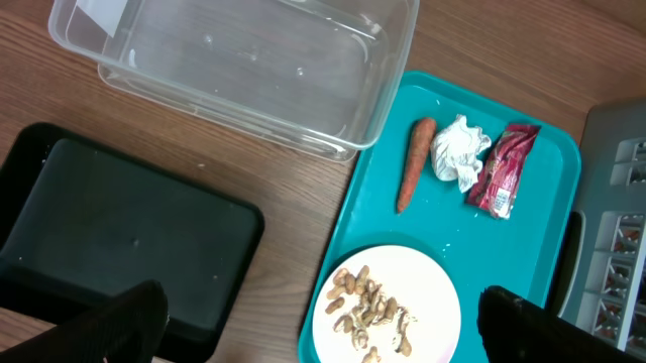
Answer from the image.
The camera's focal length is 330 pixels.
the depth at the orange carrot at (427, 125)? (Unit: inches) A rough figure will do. 16 in
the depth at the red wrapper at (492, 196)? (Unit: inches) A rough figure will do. 17 in
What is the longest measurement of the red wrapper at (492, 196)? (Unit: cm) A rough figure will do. 12 cm
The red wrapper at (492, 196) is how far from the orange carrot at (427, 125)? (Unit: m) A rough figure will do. 0.13 m
